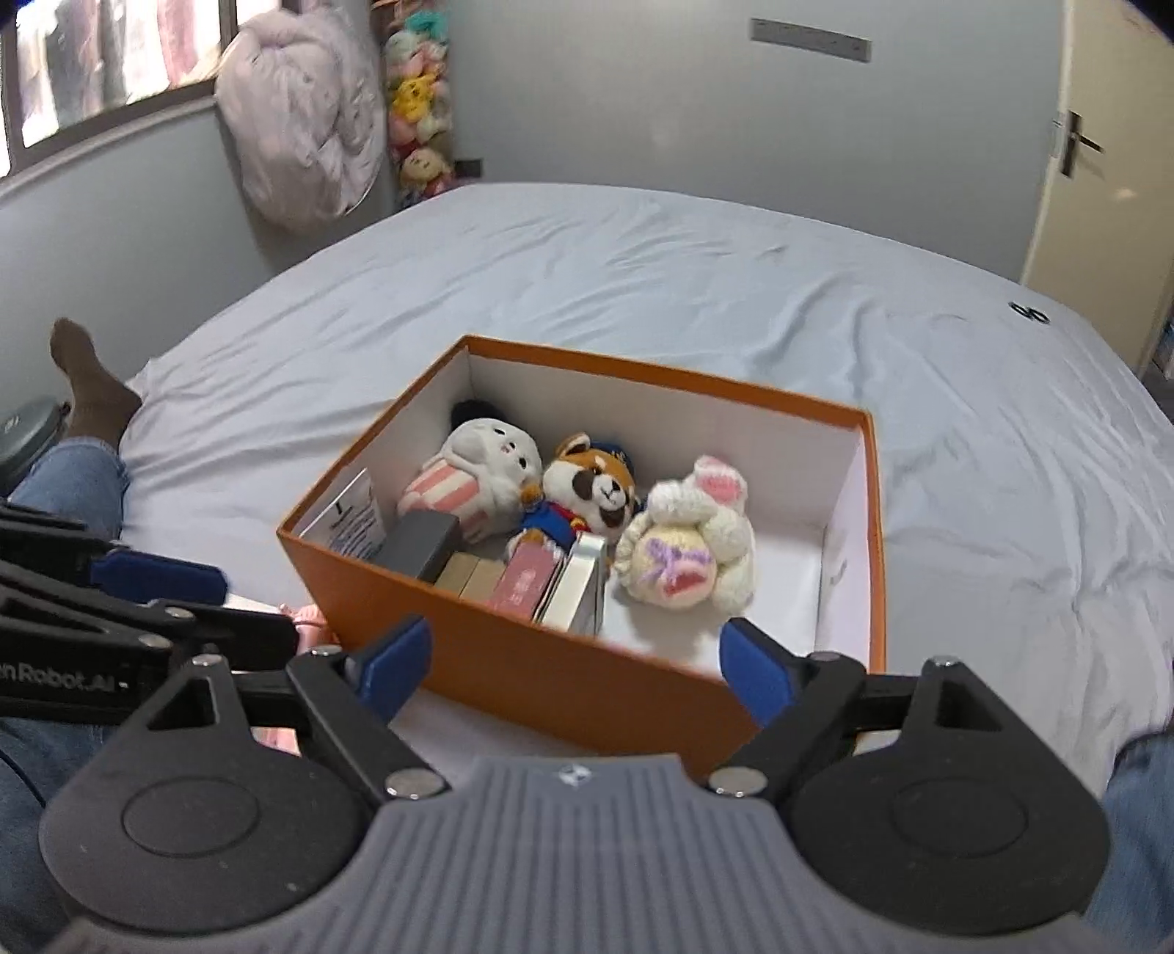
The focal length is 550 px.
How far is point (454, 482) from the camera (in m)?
0.348
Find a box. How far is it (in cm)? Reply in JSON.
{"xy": [637, 687], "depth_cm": 21.7}
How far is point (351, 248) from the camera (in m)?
0.913
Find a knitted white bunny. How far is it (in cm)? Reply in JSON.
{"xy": [687, 551], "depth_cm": 30.3}
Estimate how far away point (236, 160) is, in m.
1.222
